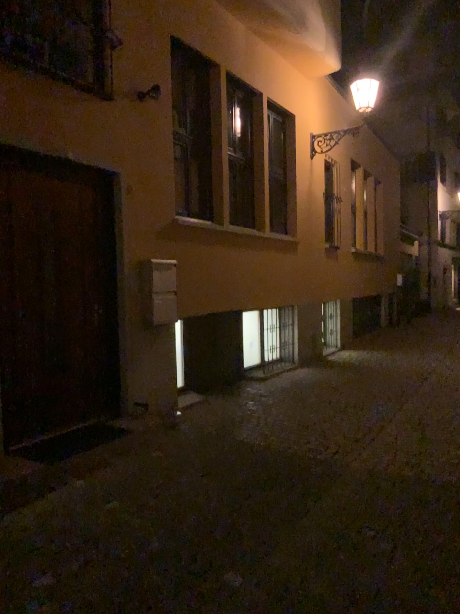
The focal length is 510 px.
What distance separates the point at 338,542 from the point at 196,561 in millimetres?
805

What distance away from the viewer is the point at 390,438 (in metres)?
4.62

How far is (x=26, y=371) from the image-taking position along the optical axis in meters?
4.18

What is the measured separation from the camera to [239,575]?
2605mm

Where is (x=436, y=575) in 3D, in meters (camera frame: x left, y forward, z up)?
(-1.03, 2.53, -1.37)

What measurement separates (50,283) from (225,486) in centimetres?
223

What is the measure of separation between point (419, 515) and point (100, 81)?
14.1 ft

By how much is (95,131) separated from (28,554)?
3457 millimetres

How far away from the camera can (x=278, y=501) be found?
135 inches

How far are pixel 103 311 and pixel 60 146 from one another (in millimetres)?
1533

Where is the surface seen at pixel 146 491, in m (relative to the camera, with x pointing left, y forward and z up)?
(0.57, 3.49, -1.31)

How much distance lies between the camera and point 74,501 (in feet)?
10.8

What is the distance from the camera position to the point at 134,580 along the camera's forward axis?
253cm

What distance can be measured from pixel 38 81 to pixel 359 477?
3940 mm

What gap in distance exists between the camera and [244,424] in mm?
4957

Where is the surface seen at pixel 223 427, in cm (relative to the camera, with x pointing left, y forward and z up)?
(6, 487, -121)

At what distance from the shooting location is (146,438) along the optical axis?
4.49 meters

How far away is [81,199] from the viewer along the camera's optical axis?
4621mm
